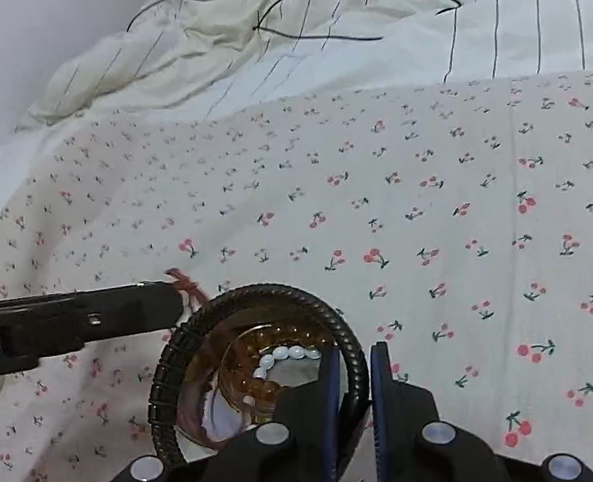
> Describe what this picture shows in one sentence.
A black gripper is at a round, dark-rimmed container with beaded jewelry inside, on a pale cherry-print sheet with crumpled striped bedding behind it.
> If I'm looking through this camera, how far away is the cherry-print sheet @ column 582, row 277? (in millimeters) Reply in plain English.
The camera is separated from the cherry-print sheet @ column 582, row 277 by 182 mm.
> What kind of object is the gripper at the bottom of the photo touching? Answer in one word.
Container
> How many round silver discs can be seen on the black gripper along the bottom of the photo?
There are four round silver discs.
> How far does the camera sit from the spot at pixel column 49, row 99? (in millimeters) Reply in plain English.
Relative to the camera, the spot at pixel column 49, row 99 sits at a depth of 626 mm.
